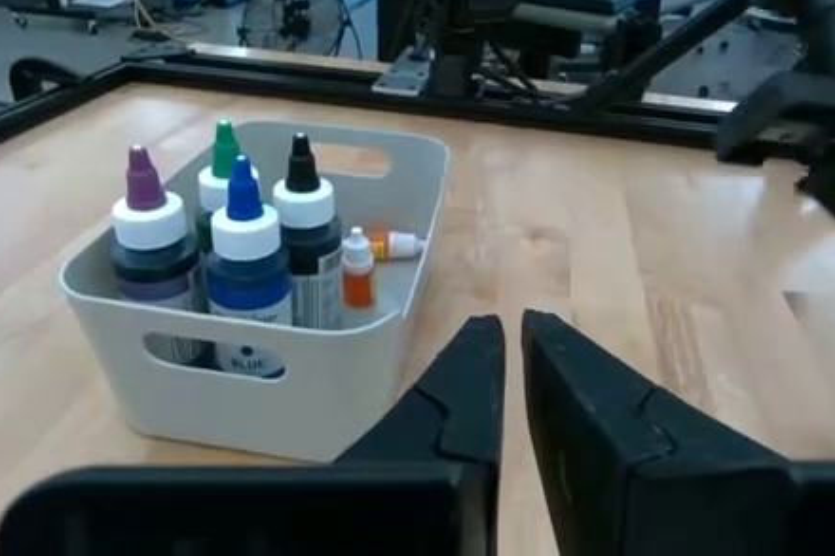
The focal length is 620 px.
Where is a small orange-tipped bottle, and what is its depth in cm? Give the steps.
Position in the image: (357, 249)
Opposite edges: (358, 228), (358, 308)
Apparent size = 308 - 228 = 80 px
True size ~ 4.8 cm
Distance from the camera = focal length * true size / apparent size = 620 * 4.8 / 80 = 37.2 cm
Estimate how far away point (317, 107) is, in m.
0.663
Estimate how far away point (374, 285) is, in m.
0.364
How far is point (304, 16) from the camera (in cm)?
331.4
